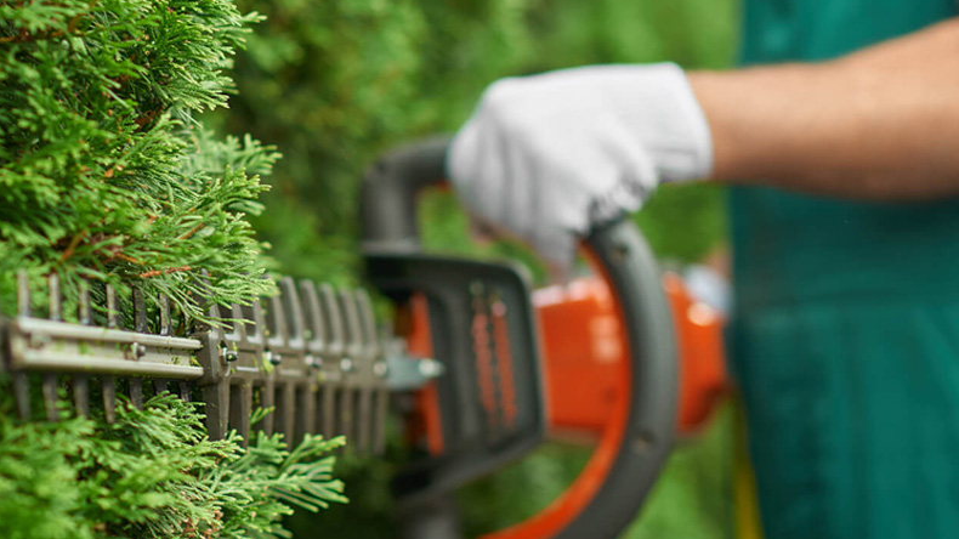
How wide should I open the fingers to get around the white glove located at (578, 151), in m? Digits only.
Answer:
0.089
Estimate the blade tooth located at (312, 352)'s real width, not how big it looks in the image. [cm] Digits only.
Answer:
0.9
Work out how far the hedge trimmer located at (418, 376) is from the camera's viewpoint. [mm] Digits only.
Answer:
939
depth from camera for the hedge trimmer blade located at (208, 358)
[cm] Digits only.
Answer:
73.2
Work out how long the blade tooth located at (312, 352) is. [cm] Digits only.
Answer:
8.0
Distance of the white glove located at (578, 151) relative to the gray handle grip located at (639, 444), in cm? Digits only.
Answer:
17.9
